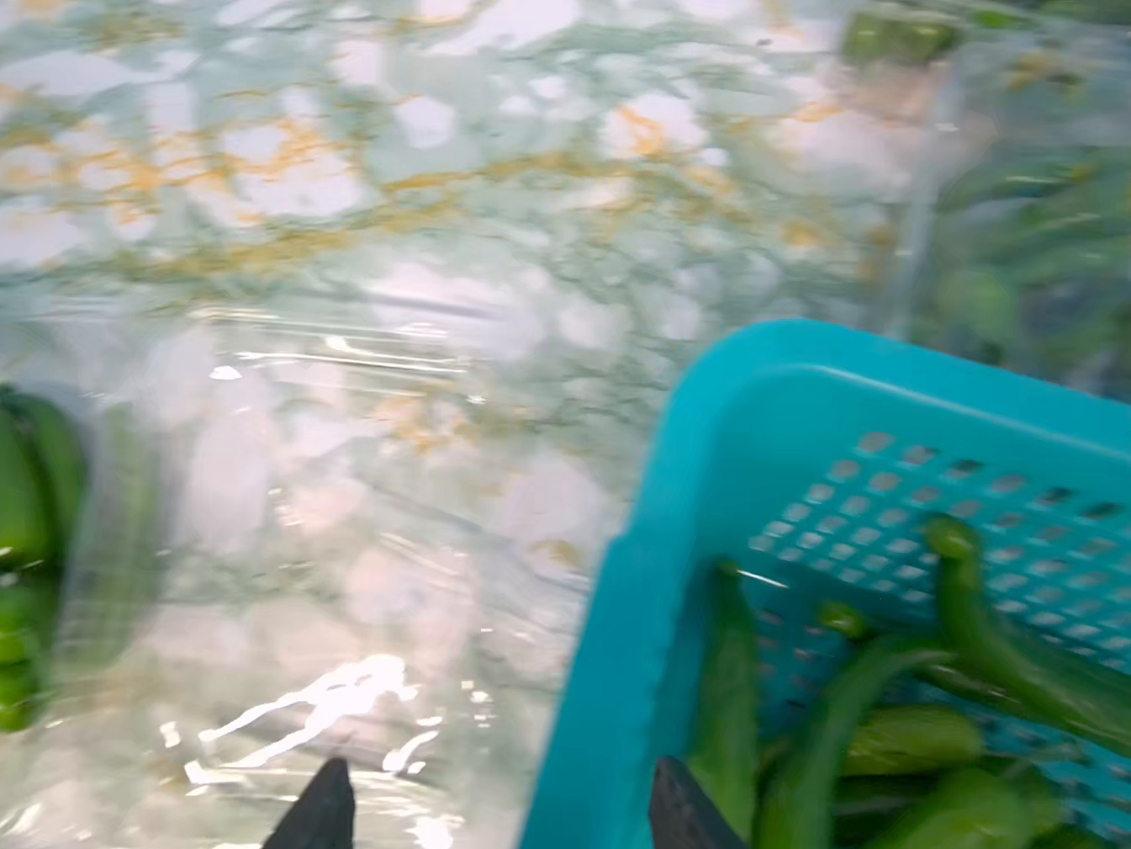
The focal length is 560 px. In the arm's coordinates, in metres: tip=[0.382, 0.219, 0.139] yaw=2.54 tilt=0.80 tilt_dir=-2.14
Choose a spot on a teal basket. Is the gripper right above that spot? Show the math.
Teal basket: at (832, 434)
Going straight down, the gripper lands at: (498, 727)
Error right in the picture ≈ 0.088 m
Error up in the picture ≈ 0.073 m
Picture right, in the arm's axes = (cos(yaw), sin(yaw)) = (cos(2.54), sin(2.54)) = (-0.824, 0.566)
Picture up, in the arm's axes = (-sin(yaw), cos(yaw)) = (-0.566, -0.824)
Move = error right × picture right + error up × picture up = 0.088 × (-0.824, 0.566) + 0.073 × (-0.566, -0.824) = (-0.114, -0.010) m
Goal = tip + move = (0.382, 0.219) + (-0.114, -0.010) = (0.268, 0.209) m
Length of the move = √((-0.114)² + (-0.010)²) = 0.114 m
Lined up (within 0.02 m)? 0.114 ≥ 0.02, so no
